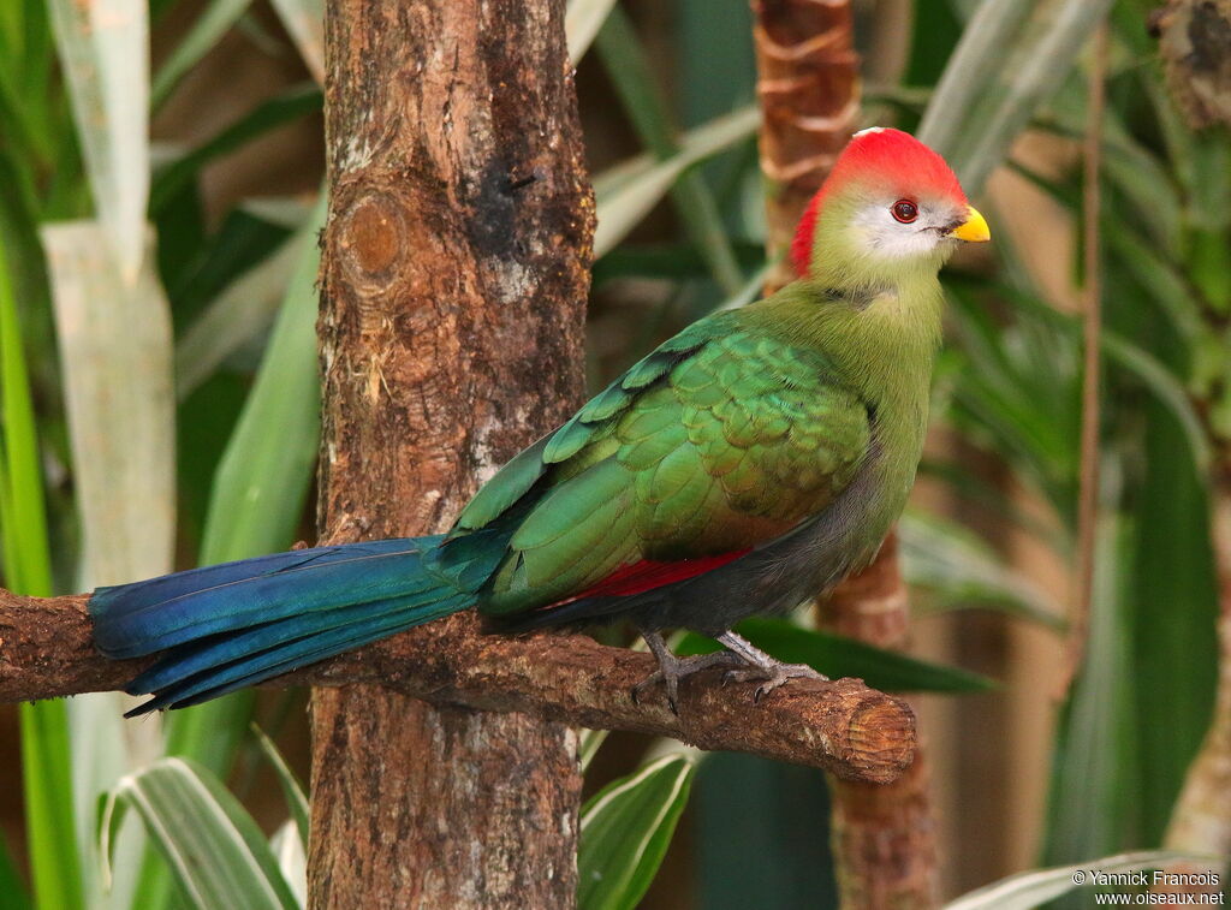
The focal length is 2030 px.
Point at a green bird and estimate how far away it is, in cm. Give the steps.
Location: (644, 473)
Edge pixels: (140, 707), (982, 239)
Size in the image = sqrt((982 - 140)**2 + (707 - 239)**2) = 963 px
Physical size ~ 38.0 cm
Depth = focal length * physical size / size in the image = 2030 * 38.0 / 963 = 80.1 cm
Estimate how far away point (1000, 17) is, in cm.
94.2
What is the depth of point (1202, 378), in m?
1.106
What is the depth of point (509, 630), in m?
0.783
